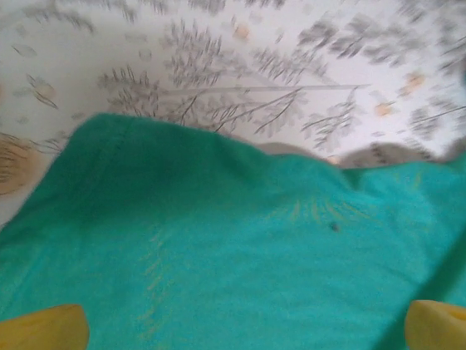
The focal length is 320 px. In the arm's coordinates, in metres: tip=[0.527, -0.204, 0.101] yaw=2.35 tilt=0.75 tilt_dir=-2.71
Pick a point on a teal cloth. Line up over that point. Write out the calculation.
Teal cloth: pixel (232, 270)
Going straight down, the gripper lands at: (202, 302)
Gap right in the picture ≈ 0.015 m
Gap up in the picture ≈ 0.016 m
Picture right, in the arm's axes = (cos(yaw), sin(yaw)) = (cos(2.35), sin(2.35)) = (-0.703, 0.711)
Picture up, in the arm's axes = (-sin(yaw), cos(yaw)) = (-0.711, -0.703)
Move = gap right × picture right + gap up × picture up = 0.015 × (-0.703, 0.711) + 0.016 × (-0.711, -0.703) = (-0.022, -0.001) m
Target = tip + move = (0.527, -0.204) + (-0.022, -0.001) = (0.505, -0.205) m
Length of the move = √((-0.022)² + (-0.001)²) = 0.022 m
Lined up already (within 0.02 m)? 0.022 ≥ 0.02, so no
